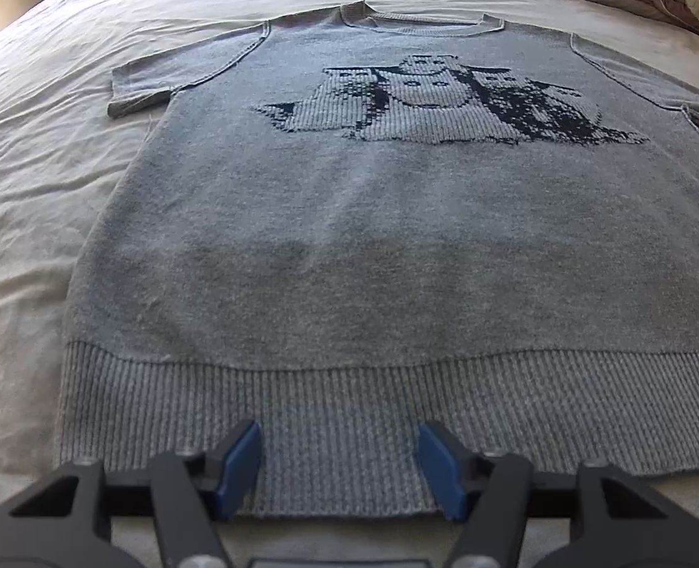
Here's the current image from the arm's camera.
Measured in 3D, the distance from the surface at <594, 401> to the surface at <335, 59> is 14.2 in.
Between the surface at <335, 59> and the surface at <594, 401>, the object deeper in the scene is the surface at <335, 59>.
The z-distance from the camera to the surface at <551, 197> is 9.6 in.
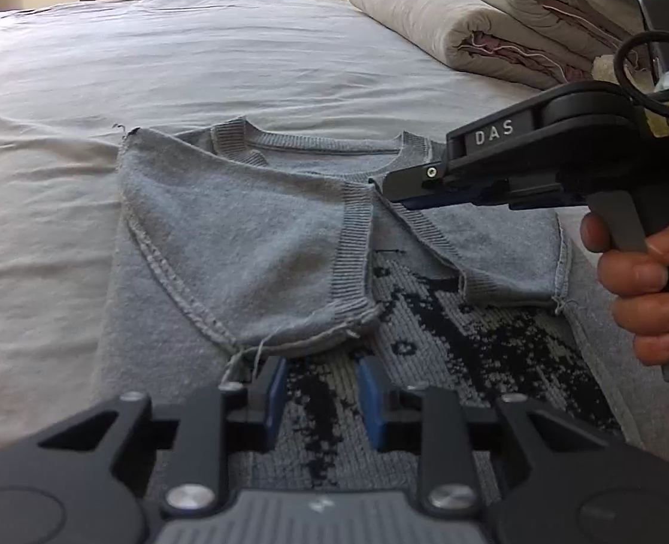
Measured in 3D, the distance from the surface at <299, 284> to the surface at <530, 111> is 5.7 in.
Between the surface at <423, 62> and the surface at <299, 284>, the object deeper in the scene is the surface at <423, 62>.
The z-distance from the camera to the surface at <435, 31> is 26.9 in.
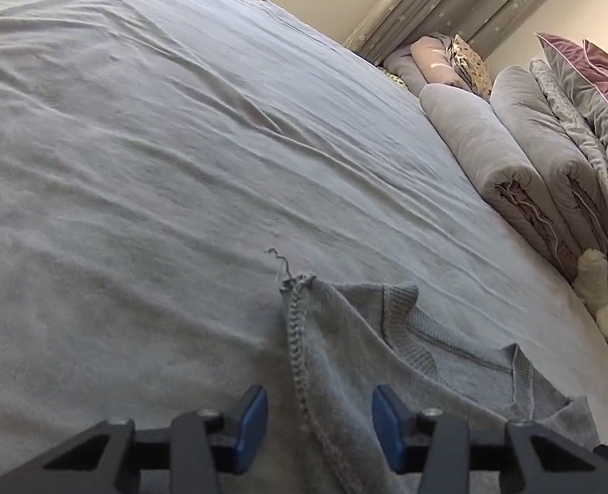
Measured in 3D, the distance from the surface at <277, 392> to the surface at <48, 95> is 8.6 in.
Between the surface at <504, 247> and the surface at <440, 220>, the object deeper in the scene is the surface at <504, 247>.
The z-distance from the camera to the surface at <285, 71> is 21.8 in.
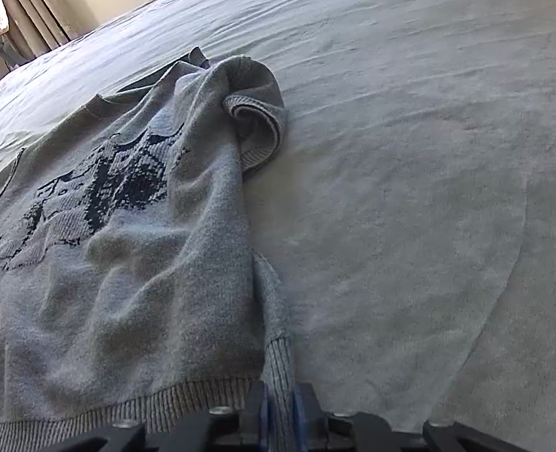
Measured in 3D, the distance from the surface at <473, 316> to the surface at <128, 192> is 10.3 in.
Between the surface at <290, 115> and the surface at <68, 103>, the object deeper in the scene is the surface at <68, 103>.
The z-distance from the camera to the surface at <199, 224> is 9.9 in.
